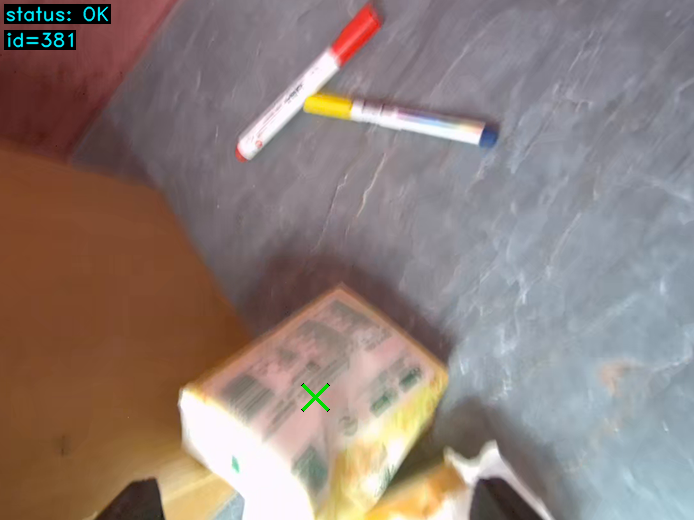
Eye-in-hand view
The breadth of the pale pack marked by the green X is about 4 inches.
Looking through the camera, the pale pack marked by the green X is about 8 inches away.
